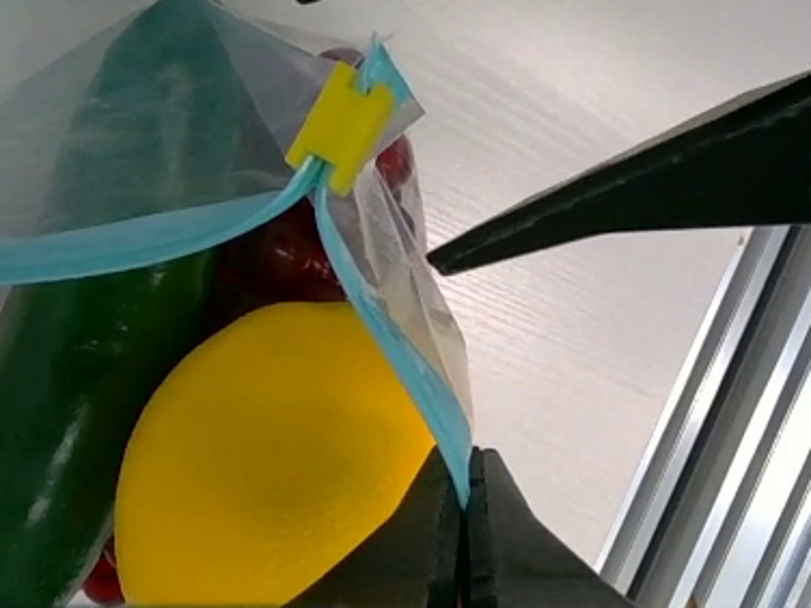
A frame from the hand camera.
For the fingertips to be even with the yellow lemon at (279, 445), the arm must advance 1.1 centimetres.
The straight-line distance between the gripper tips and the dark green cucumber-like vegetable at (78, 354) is 9.3 centimetres.
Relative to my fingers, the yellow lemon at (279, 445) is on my left.
